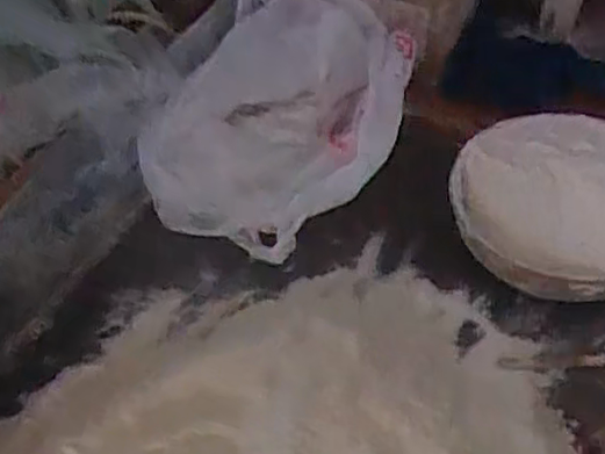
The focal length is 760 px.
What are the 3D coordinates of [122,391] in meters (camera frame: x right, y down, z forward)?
(-0.134, 0.122, 0.571)

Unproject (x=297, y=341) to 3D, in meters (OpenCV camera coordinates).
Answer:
(-0.003, 0.085, 0.562)

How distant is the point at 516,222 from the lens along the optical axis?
60.7 cm

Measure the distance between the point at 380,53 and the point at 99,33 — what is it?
0.25 metres

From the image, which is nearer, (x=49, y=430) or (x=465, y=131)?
(x=49, y=430)

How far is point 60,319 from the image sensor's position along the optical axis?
23.97 inches

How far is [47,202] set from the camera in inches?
22.85

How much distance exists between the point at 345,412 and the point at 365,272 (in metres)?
0.15

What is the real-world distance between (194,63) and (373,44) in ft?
0.55

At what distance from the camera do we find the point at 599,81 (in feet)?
2.70

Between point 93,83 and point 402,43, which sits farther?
point 402,43

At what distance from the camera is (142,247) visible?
64.5 centimetres

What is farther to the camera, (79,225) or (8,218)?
(79,225)

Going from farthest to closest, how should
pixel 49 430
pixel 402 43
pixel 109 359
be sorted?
pixel 402 43 → pixel 109 359 → pixel 49 430

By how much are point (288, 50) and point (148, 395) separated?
0.35 meters

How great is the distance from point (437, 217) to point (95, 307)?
0.31m

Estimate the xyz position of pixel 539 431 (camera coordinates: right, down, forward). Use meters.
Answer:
(0.166, 0.143, 0.531)

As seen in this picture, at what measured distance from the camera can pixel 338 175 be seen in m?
0.62

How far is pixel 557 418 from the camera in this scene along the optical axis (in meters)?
0.55

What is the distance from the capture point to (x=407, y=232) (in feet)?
2.24

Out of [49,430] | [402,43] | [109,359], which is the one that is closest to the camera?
[49,430]

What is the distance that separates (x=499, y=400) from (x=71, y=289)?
34.3 cm

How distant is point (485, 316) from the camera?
621mm
